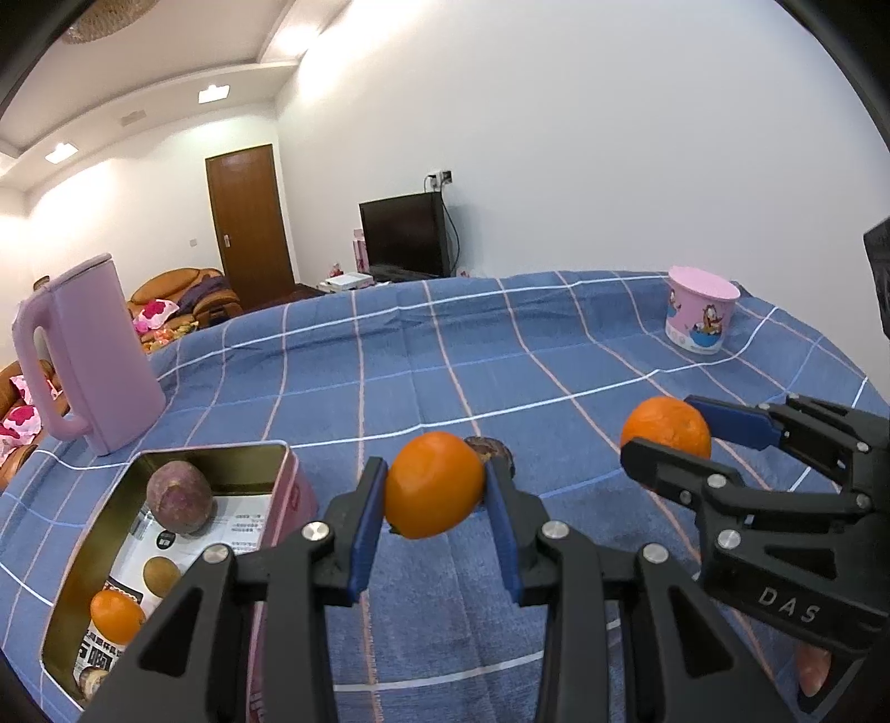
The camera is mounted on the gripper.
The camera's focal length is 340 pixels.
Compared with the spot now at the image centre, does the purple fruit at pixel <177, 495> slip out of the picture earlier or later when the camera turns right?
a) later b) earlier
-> b)
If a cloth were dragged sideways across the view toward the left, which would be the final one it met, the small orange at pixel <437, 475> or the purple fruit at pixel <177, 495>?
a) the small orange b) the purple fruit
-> b)
